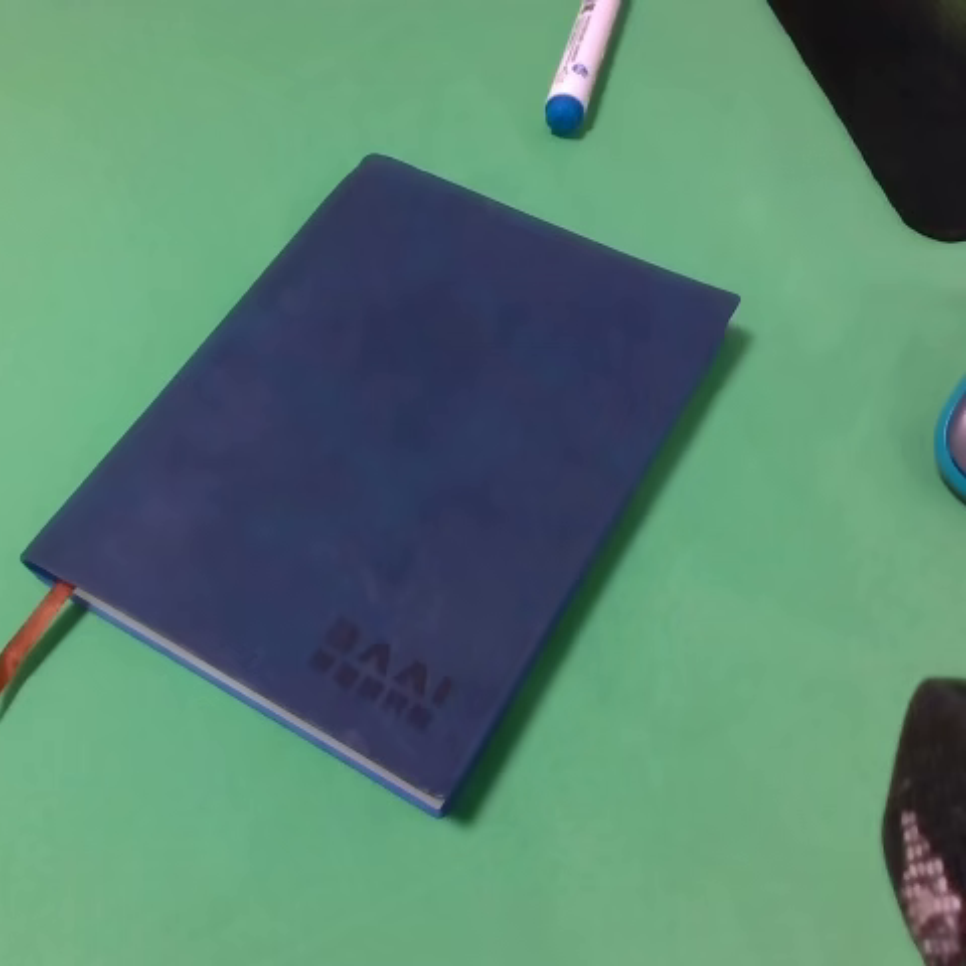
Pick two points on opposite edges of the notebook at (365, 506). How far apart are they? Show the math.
Physical span ≈ 15.3 cm
Edges: (165, 389), (557, 618)
Span in pixels = √((557 - 165)² + (618 - 389)²) = 454 px
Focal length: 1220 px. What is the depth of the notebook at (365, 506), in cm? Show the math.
Distance = focal length · physical span / span in pixels = 1220 · 15.3 / 454 = 41.1 cm
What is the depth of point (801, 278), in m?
0.454
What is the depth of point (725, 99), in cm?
50.6
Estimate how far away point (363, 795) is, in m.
0.353
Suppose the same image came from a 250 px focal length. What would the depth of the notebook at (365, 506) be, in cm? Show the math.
Distance = focal length · physical span / span in pixels = 250 · 15.3 / 454 = 8.4 cm
